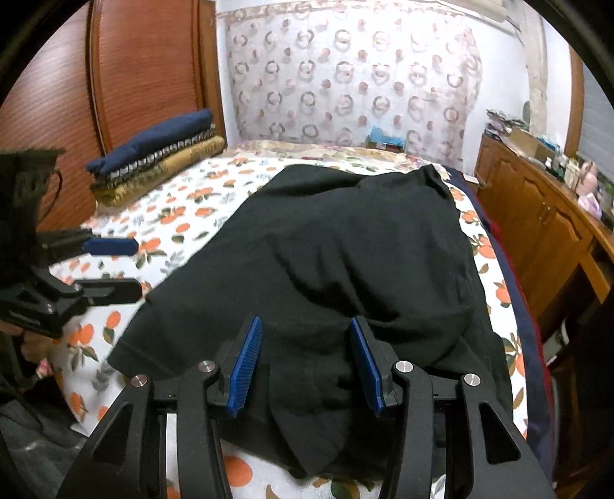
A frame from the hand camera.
farther from camera: point <423, 86> than point <492, 302>? Yep.
camera to point <132, 162> distance pls 1.2 ft.
Depth reading at point <330, 116>? 6.1 ft.
What distance separates point <146, 109> from the camera? 2.6 ft.
distance camera point <282, 114> 6.3 ft.
Say the depth of point <229, 86>. 6.0 ft.
From point <282, 114>, how far is point <229, 86>? 2.1 ft.
Distance from point <330, 116> to point <146, 109>? 5.1 ft.
